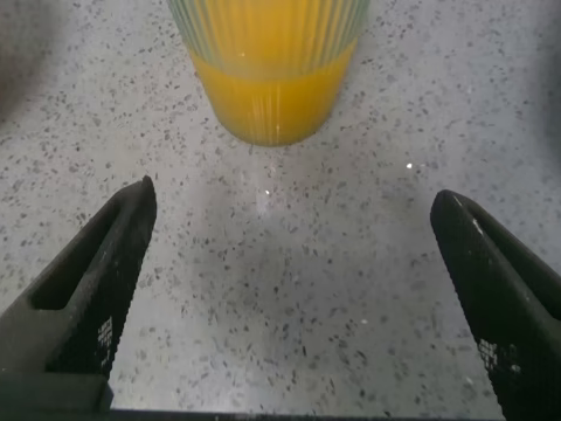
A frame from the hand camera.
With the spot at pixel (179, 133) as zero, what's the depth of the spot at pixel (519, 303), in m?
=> -0.132
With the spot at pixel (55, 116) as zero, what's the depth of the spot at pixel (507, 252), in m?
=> -0.122
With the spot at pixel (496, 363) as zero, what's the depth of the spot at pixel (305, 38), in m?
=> 0.042
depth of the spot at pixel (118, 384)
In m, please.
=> 0.174
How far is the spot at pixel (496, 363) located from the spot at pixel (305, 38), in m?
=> 0.112
